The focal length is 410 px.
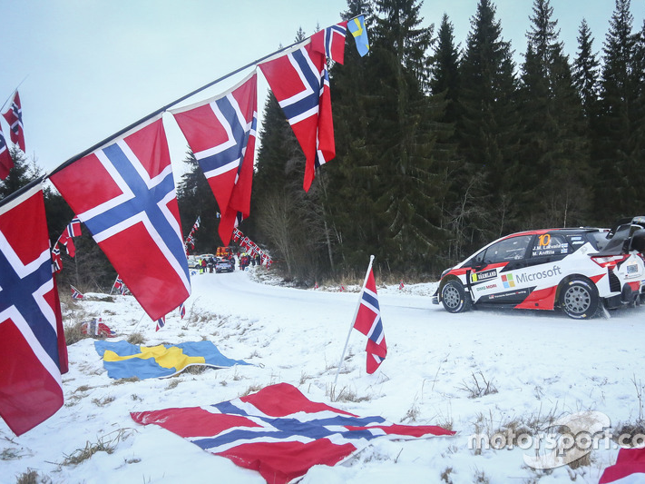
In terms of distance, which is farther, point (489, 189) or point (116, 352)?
point (489, 189)

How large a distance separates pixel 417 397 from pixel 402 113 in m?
20.5

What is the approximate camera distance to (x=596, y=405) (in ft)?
14.1

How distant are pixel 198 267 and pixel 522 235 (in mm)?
46480

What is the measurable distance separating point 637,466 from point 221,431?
3.52 metres

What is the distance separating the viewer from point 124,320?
1335cm

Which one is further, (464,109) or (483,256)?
(464,109)

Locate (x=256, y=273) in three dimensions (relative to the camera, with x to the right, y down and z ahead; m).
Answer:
(-6.36, 3.04, 38.96)

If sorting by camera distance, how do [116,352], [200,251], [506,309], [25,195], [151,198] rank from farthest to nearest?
[200,251]
[506,309]
[116,352]
[151,198]
[25,195]

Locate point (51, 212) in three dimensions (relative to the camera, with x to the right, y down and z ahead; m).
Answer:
(-22.45, -2.41, 33.57)

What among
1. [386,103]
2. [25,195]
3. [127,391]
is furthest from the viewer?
[386,103]

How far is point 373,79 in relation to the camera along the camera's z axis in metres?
25.3

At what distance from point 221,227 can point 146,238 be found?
947 millimetres

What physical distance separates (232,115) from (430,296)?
1119 cm

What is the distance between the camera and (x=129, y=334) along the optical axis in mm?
10823

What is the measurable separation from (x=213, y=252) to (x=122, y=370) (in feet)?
220

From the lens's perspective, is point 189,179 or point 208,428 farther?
point 189,179

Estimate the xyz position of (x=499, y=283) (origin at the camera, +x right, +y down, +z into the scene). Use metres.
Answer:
(3.96, 0.93, 9.07)

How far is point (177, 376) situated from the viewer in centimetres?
690

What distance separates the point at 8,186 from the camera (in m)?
30.2

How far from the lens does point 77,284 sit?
29.6 metres

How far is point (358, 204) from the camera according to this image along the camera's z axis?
2420cm

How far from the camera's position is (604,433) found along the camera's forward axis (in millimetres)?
3667
